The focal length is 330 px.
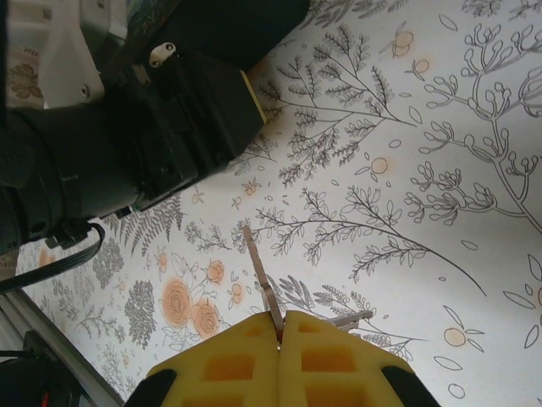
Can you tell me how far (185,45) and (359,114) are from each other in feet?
0.368

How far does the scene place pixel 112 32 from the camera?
184 millimetres

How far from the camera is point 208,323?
251 millimetres

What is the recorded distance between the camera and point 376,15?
19.0 cm

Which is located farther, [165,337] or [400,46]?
[165,337]

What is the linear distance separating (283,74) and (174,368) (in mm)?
209

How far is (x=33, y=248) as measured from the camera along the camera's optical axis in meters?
0.548

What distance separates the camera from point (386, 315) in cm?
16.7

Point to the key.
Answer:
(261, 276)

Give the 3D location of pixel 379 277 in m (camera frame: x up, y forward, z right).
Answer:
(-0.039, 0.172, 0.055)

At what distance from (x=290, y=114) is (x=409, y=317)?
14.2 centimetres

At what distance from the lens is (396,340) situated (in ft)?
0.533

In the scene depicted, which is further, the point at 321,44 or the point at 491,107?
the point at 321,44

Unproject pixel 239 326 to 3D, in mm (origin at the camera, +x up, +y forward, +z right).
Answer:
(-31, 82, -9)

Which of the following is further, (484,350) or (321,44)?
(321,44)

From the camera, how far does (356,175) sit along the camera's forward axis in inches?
7.34

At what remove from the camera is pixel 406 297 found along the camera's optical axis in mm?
162

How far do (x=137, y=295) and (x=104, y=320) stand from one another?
0.247ft
